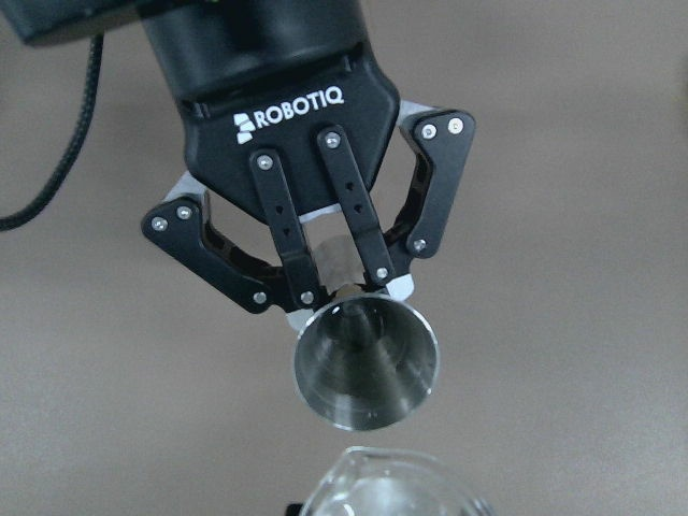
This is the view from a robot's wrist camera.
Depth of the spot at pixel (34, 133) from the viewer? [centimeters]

37.1 cm.

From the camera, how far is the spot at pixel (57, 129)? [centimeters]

37.2 cm.

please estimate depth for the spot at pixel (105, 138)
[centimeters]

37.3 cm.

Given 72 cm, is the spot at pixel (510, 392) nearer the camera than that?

Yep.

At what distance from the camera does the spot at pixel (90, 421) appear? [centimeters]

35.5 cm.

